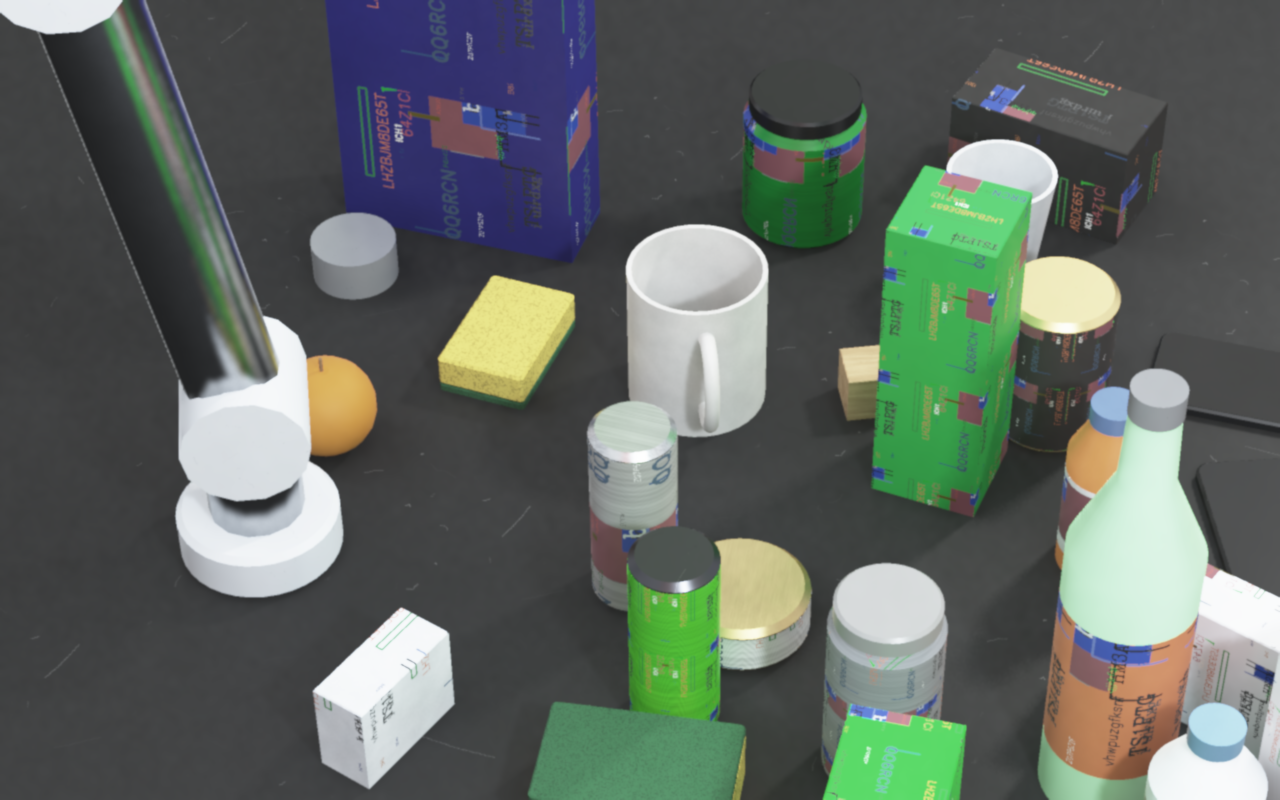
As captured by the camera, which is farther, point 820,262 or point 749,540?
point 820,262

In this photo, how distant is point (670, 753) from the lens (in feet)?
5.418

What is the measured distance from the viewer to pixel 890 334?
70.01 inches

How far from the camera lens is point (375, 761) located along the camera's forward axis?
5.510ft

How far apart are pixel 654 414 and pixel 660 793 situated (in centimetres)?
23.2

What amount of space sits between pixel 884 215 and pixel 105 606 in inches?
24.90

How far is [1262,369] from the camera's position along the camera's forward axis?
1.938 meters

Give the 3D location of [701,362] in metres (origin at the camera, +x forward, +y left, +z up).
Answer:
(1.864, -0.039, 0.024)

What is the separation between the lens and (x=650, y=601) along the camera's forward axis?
64.21 inches

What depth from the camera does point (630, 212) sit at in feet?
6.838

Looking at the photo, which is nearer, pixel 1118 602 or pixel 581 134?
pixel 1118 602

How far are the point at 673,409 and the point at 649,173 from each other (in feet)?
0.922

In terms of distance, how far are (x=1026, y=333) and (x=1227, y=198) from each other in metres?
0.329

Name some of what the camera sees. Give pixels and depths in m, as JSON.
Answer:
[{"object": "can", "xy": [761, 604], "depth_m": 1.745}]

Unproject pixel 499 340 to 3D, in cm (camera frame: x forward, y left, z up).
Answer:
(193.8, 9.4, 4.0)

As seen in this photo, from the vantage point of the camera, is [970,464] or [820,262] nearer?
[970,464]

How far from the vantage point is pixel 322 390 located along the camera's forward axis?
185.8cm

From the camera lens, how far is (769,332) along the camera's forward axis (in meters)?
1.985
